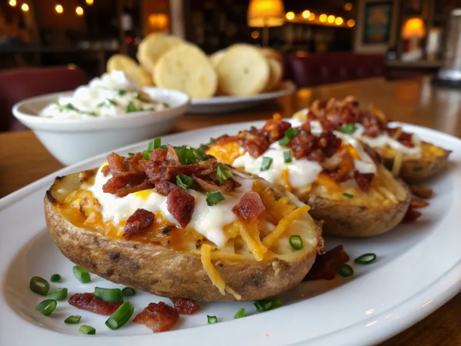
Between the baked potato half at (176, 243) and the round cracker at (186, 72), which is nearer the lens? the baked potato half
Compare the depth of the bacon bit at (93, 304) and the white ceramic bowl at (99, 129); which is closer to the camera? the bacon bit
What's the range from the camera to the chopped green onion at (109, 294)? approx. 22.4 cm
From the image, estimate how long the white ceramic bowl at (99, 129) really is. approx. 10.5 cm
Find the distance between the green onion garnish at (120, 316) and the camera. approx. 21.1 cm
